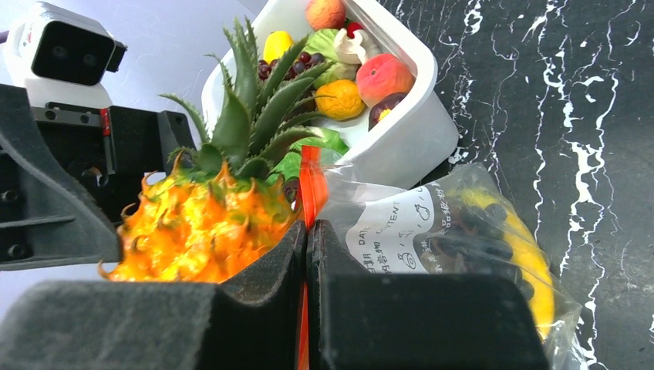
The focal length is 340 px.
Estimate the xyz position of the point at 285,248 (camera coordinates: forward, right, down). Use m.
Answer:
(0.105, -0.013, 0.019)

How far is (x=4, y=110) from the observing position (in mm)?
174

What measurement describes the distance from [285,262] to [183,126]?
22.7 cm

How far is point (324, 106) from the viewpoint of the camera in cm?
52.9

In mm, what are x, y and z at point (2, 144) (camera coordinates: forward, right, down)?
(169, -165, -22)

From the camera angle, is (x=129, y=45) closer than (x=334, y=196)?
No

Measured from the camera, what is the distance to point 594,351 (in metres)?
0.268

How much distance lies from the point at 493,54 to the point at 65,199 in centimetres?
46.0

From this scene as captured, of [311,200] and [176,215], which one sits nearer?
[311,200]

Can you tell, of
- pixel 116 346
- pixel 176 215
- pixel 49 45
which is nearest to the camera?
pixel 116 346

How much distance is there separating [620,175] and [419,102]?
0.192 m

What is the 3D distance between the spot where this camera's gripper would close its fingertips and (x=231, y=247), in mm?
37

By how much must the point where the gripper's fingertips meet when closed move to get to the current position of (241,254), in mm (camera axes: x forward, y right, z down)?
(5, -31, 13)

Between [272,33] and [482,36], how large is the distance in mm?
332

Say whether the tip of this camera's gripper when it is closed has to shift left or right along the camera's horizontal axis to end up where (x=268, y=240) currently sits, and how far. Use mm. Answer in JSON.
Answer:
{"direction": "left", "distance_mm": 21}

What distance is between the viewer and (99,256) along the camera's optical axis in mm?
162

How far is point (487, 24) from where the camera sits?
439 mm

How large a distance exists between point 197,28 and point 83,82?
0.635m

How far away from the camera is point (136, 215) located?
16.5 cm

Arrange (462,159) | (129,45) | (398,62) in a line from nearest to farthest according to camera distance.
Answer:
(462,159) < (398,62) < (129,45)

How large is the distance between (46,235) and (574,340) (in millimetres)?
384

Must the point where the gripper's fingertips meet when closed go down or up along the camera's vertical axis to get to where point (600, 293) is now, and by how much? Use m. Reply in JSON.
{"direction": "down", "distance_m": 0.071}

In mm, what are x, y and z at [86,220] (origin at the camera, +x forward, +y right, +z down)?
(165, -120, 16)

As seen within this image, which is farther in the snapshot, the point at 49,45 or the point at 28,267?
the point at 49,45

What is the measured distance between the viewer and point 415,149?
35.6 cm

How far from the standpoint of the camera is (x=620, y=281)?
0.271 metres

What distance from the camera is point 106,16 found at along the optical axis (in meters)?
0.657
